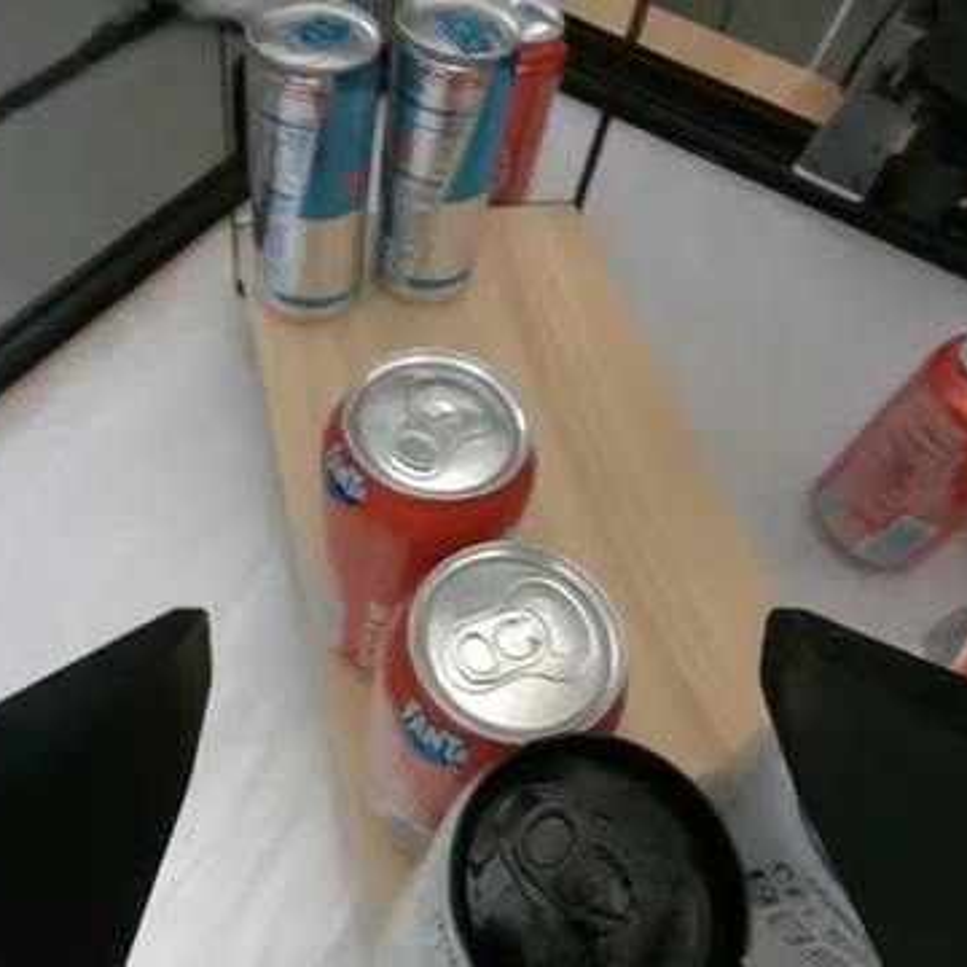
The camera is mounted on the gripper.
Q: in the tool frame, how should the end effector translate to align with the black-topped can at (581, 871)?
To aim the arm at the black-topped can at (581, 871), jog it 0.9 in to the right and 2.4 in down.

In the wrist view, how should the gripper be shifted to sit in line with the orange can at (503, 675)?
Before approaching the orange can at (503, 675), the arm must first move 0.6 in to the right and 2.2 in down.

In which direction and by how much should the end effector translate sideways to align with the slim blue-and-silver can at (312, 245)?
To line the gripper up with the slim blue-and-silver can at (312, 245), it needs to move 2.0 in to the left.

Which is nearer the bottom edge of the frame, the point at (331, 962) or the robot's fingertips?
The point at (331, 962) is closer to the bottom edge than the robot's fingertips.

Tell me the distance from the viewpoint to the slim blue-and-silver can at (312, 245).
From the lens, the slim blue-and-silver can at (312, 245) is about 15.3 in away.

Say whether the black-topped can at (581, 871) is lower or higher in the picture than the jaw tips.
The black-topped can at (581, 871) is lower in the picture.

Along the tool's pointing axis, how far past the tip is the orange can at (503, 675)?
The forward distance from the fingertips along the gripper's pointing direction to the orange can at (503, 675) is 3.3 in.

